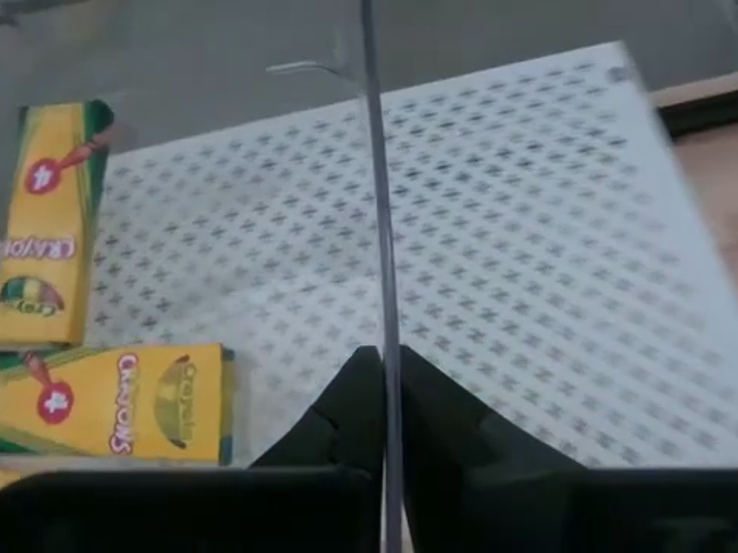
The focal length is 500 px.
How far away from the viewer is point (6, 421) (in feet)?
0.496

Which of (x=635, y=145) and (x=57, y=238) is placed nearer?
(x=57, y=238)

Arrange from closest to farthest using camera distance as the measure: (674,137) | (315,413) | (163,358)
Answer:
(315,413) → (163,358) → (674,137)

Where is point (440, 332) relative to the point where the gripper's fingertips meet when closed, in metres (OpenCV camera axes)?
(0.029, 0.007, 0.130)

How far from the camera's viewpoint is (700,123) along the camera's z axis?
416 mm

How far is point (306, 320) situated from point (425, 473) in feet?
0.571

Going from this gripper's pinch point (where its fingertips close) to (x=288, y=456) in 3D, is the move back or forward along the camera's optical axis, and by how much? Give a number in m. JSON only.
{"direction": "back", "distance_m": 0.050}

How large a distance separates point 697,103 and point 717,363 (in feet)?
0.957

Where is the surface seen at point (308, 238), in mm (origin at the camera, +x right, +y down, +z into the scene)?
(-32, -19, 258)

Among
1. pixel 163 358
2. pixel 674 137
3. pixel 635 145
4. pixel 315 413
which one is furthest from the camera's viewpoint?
pixel 674 137

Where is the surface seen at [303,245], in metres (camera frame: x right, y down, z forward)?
(-0.034, -0.016, 0.257)

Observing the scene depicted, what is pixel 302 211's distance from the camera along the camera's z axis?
10.38 inches

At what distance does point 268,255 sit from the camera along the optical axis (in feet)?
0.840

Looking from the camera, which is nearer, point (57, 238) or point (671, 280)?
point (57, 238)

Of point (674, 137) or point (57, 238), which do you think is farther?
point (674, 137)

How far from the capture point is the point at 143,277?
254mm

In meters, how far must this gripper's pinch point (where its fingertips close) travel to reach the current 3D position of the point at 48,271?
0.130

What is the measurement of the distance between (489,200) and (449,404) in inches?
7.87

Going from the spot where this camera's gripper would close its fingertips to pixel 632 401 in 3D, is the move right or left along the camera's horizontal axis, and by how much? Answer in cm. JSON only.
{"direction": "right", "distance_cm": 11.3}

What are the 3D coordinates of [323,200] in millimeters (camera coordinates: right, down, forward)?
(-25, -40, 265)

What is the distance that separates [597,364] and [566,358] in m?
0.014

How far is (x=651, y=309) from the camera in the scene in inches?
9.46

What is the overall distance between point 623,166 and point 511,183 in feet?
0.192

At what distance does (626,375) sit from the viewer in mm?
231

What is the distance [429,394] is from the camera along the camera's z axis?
81 mm

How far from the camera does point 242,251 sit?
25.7 centimetres

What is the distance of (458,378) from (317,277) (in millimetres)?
84
